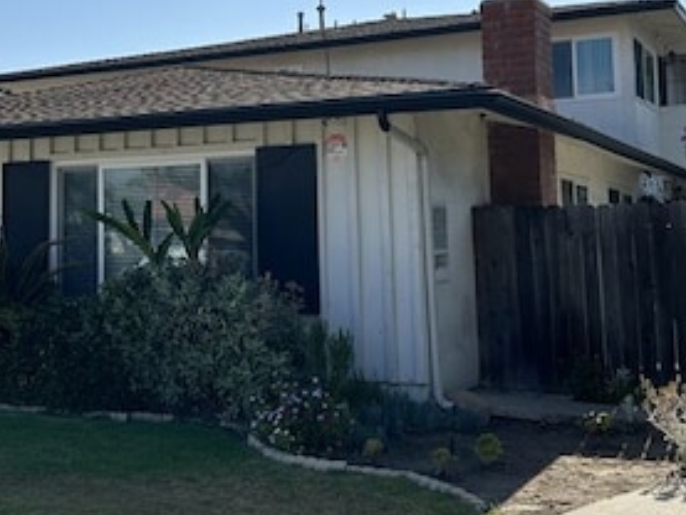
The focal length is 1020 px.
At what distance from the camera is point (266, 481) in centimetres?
704

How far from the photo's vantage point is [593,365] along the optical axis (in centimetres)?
1051

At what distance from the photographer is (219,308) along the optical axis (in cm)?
905

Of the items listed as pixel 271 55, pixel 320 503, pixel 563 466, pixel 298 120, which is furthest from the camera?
pixel 271 55

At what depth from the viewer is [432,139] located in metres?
10.1

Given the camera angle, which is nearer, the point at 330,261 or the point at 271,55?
the point at 330,261

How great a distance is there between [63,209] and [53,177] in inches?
14.5

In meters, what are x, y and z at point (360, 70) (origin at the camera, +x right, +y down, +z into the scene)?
(0.36, -3.98, 21.71)

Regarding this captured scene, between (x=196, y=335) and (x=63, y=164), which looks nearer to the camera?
(x=196, y=335)

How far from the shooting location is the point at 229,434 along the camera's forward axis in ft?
28.1

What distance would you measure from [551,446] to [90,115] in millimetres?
5304

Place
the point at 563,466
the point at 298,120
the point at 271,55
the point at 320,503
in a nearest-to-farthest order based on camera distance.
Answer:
the point at 320,503 → the point at 563,466 → the point at 298,120 → the point at 271,55

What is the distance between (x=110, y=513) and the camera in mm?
6151

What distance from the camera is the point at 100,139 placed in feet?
34.7

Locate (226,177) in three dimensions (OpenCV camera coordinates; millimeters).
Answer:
(-1165, -804, 10156)

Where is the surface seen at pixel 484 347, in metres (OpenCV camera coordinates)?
(1.46, 0.93, 11.34)

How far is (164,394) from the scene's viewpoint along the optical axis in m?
9.18

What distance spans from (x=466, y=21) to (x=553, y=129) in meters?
9.99

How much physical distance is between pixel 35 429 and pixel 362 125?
13.2 feet

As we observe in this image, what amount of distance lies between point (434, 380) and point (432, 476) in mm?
2398

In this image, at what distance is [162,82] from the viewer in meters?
12.4

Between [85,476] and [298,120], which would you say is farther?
[298,120]

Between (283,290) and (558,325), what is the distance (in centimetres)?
302
